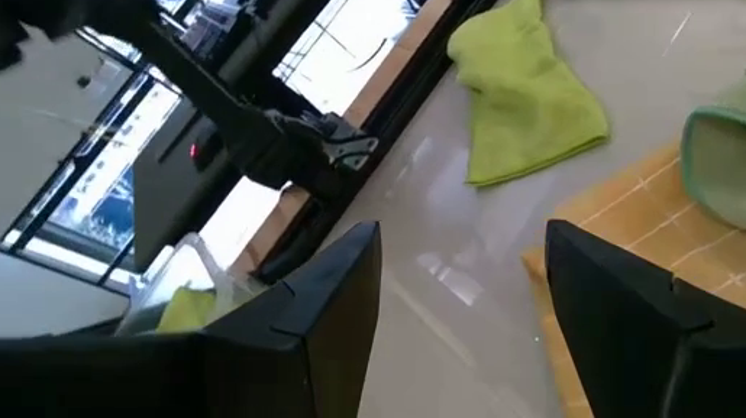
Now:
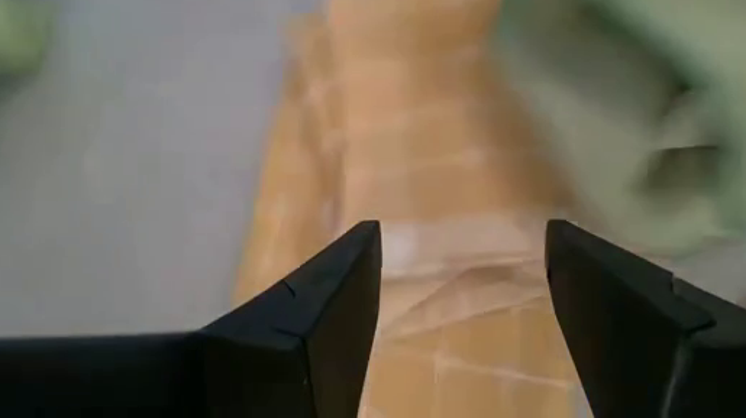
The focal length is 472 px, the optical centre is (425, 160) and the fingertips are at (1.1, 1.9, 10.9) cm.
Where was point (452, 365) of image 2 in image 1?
out of view
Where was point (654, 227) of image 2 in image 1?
out of view
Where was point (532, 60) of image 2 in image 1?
[736, 190]
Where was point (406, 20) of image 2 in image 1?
[612, 214]
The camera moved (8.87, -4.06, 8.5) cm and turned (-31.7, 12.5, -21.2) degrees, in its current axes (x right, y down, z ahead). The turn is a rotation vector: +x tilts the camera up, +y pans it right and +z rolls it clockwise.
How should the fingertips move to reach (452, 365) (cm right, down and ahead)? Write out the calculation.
In image 1: out of view, so can't triangulate
Depth ≈ 22.1 cm
Right of the camera = (x - centre x) * depth / focal length = (452 - 425) * 22.1 / 472 = 1.3 cm
Down from the camera = (y - centre y) * depth / focal length = (365 - 160) * 22.1 / 472 = 9.6 cm
From the fingertips = (right, down, depth) - fingertips = (1.3, 9.6, 22.1) - (1.1, 1.9, 10.9) = (0.2, 7.7, 11.2) cm
Would closing now pinch that exact spot? no
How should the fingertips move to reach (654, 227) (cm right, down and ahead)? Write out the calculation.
In image 1: out of view, so can't triangulate
Depth ≈ 18.9 cm
Right of the camera = (x - centre x) * depth / focal length = (654 - 425) * 18.9 / 472 = 9.2 cm
Down from the camera = (y - centre y) * depth / focal length = (227 - 160) * 18.9 / 472 = 2.7 cm
From the fingertips = (right, down, depth) - fingertips = (9.2, 2.7, 18.9) - (1.1, 1.9, 10.9) = (8.1, 0.8, 8.0) cm
Would closing now pinch that exact spot? no
